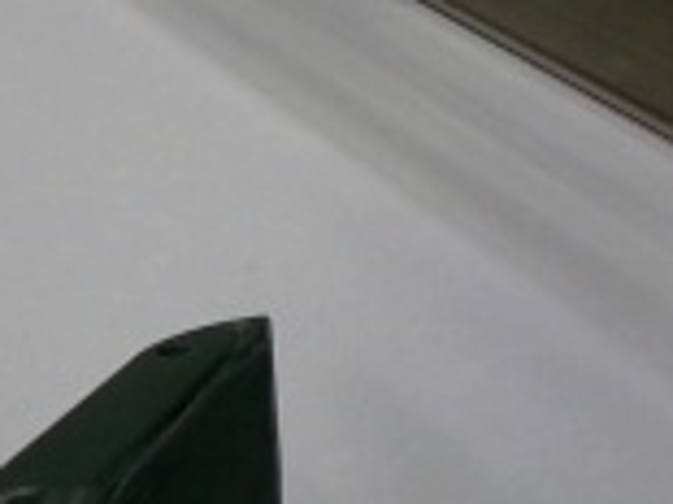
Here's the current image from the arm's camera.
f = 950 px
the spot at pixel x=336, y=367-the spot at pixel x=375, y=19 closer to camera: The spot at pixel x=336, y=367.
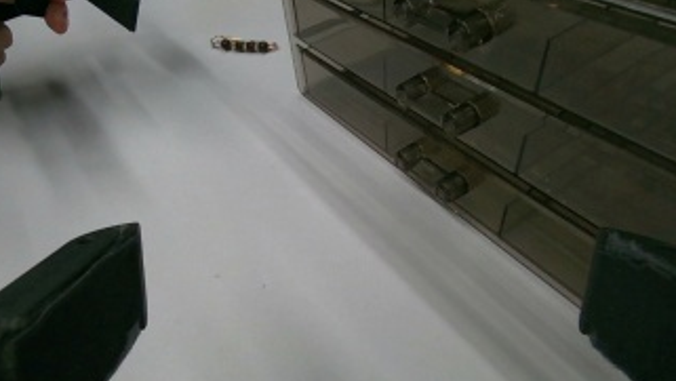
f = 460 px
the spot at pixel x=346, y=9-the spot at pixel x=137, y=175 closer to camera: The spot at pixel x=346, y=9.
